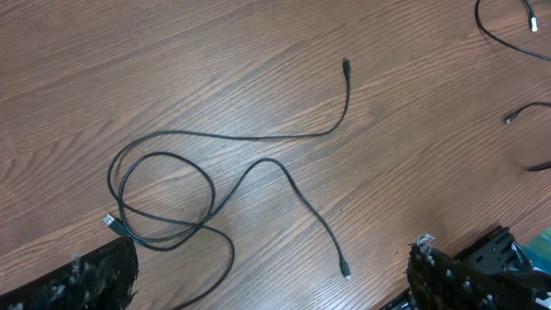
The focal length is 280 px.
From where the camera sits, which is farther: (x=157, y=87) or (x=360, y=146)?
(x=360, y=146)

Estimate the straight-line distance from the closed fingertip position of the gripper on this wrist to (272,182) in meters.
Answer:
0.381

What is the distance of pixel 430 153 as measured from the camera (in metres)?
0.536

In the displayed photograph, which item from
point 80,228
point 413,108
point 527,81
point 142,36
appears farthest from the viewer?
point 527,81

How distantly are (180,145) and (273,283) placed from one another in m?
0.272

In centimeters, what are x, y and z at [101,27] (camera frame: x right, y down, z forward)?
(-28.9, -21.0, 45.5)

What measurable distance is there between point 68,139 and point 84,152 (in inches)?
1.27

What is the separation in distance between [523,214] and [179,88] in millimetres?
709

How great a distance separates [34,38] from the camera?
0.436 m

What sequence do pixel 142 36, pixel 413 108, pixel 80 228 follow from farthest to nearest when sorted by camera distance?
1. pixel 413 108
2. pixel 142 36
3. pixel 80 228

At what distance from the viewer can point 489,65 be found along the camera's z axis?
1.919ft

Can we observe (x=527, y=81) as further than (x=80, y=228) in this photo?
Yes

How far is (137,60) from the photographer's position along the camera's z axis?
45.9 centimetres

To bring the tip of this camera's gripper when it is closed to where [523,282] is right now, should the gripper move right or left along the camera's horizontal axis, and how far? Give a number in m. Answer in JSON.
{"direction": "right", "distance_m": 0.312}

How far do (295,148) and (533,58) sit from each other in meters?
0.578

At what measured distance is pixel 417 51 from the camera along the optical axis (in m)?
0.558

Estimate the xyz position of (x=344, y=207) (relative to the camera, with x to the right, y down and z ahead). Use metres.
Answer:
(0.120, 0.092, 0.494)

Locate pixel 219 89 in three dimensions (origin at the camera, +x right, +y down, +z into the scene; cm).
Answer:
(-9.7, -11.2, 47.8)

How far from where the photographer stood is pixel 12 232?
40.1 cm

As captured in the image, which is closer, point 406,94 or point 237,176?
point 237,176

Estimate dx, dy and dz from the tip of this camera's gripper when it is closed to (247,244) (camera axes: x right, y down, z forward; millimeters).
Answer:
(-47, 113, 362)

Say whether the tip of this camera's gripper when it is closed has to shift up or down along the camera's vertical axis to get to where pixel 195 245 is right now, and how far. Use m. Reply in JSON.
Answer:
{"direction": "down", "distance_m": 0.110}

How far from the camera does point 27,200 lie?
409 millimetres

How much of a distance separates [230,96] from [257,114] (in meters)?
0.055

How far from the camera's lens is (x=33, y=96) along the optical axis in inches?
16.77

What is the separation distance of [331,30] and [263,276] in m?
0.458

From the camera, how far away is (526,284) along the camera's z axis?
0.345 meters
